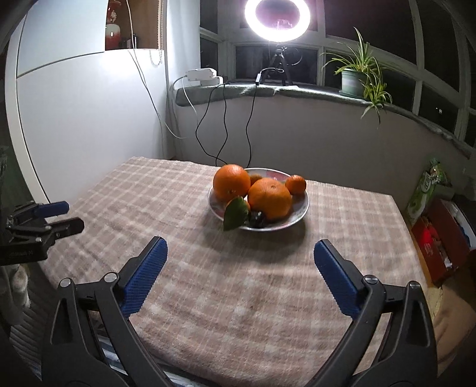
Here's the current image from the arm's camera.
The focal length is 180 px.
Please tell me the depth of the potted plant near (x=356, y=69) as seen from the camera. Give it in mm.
The potted plant near (x=356, y=69) sits about 470 mm away.
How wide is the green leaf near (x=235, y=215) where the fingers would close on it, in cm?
That'd be about 3.3 cm.
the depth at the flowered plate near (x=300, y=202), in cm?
Approximately 31.3 cm.
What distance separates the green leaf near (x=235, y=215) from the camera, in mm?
Maybe 255 mm.
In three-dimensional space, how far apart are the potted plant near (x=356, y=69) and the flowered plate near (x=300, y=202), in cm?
Roughly 59.2 cm.
